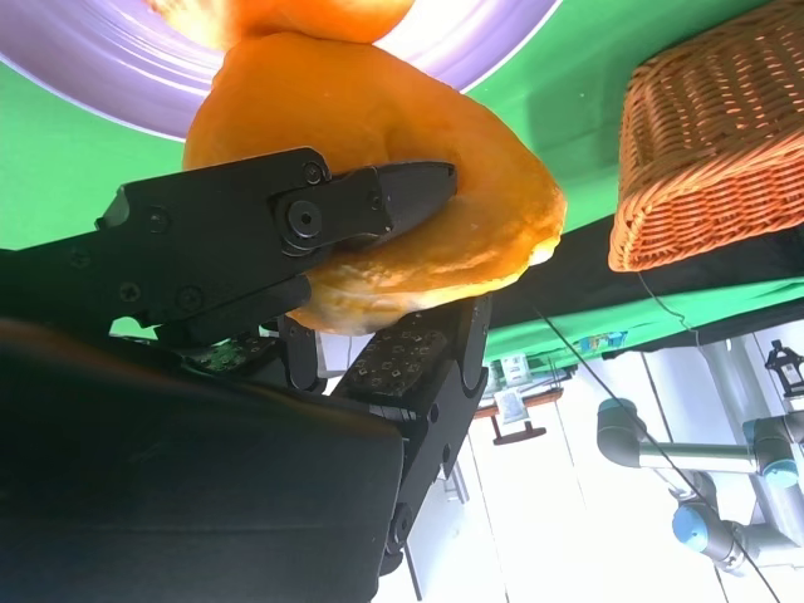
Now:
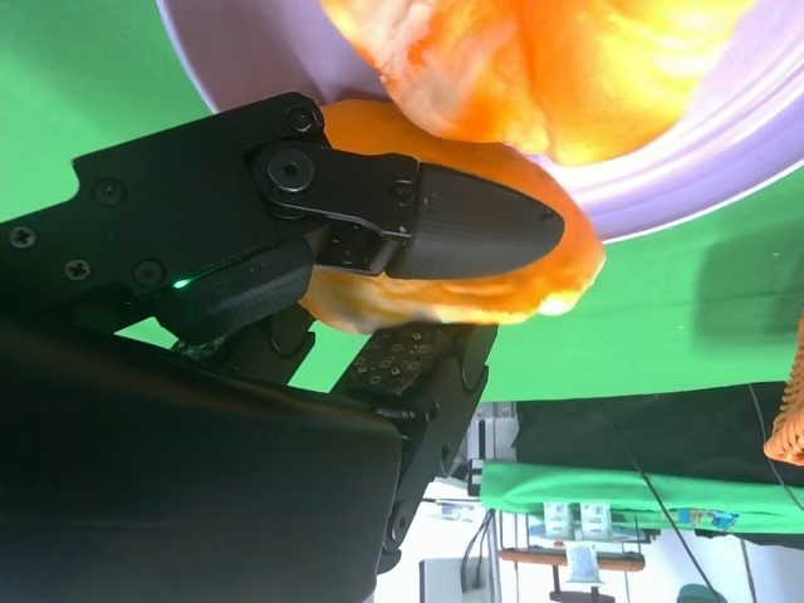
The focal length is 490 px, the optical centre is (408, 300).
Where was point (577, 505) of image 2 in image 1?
[498, 361]
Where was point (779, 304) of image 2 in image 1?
[601, 139]
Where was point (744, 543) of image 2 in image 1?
[643, 354]
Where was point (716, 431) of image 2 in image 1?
[597, 266]
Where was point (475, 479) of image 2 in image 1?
hidden
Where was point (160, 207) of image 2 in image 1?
on the gripper
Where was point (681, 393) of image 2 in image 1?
[565, 242]
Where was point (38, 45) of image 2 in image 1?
out of view
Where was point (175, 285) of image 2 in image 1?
moved
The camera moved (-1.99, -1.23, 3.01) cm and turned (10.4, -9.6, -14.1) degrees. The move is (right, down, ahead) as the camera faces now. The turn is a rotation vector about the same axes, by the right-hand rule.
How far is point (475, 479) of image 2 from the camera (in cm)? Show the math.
In image 1: hidden, so can't triangulate
Estimated depth ≈ 78.6 cm
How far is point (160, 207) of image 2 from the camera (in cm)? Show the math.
In image 1: it moves with the camera, so can't triangulate
Estimated depth ≈ 6.8 cm
